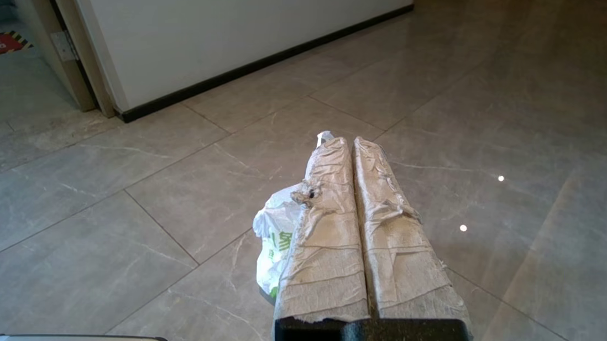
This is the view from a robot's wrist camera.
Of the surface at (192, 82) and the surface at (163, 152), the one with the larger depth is the surface at (192, 82).
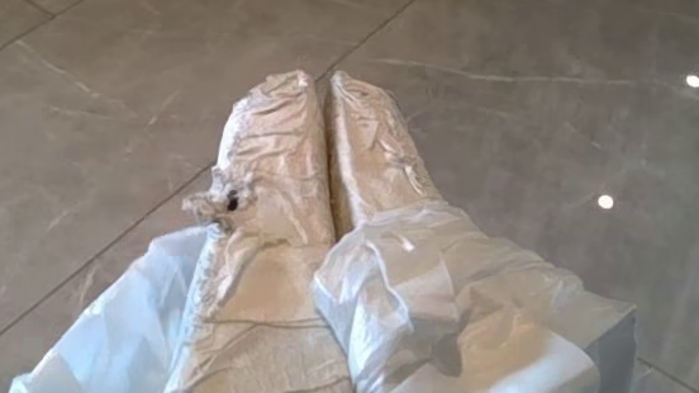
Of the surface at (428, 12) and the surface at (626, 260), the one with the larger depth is the surface at (428, 12).
